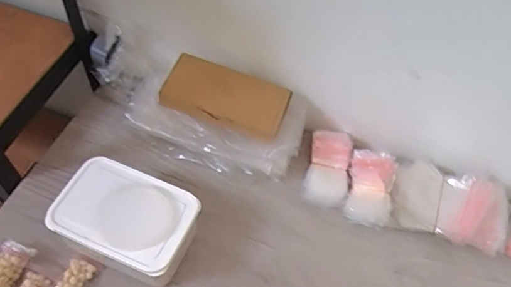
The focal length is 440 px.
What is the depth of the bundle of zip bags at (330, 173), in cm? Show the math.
Edges: (336, 131), (322, 205)
Actual size ≈ 13.2 cm
Size in the image = √((336 − 322)² + (205 − 131)²) = 75 px
Depth = focal length × actual size / size in the image = 440 × 13.2 / 75 = 77.4 cm
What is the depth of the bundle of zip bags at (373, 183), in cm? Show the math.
Edges: (376, 152), (366, 225)
Actual size ≈ 12.7 cm
Size in the image = √((376 − 366)² + (225 − 152)²) = 74 px
Depth = focal length × actual size / size in the image = 440 × 12.7 / 74 = 75.5 cm
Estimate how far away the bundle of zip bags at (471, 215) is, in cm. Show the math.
Edges: (482, 177), (482, 250)
Actual size ≈ 12.1 cm
Size in the image = 250 − 177 = 73 px
Depth = focal length × actual size / size in the image = 440 × 12.1 / 73 = 72.9 cm
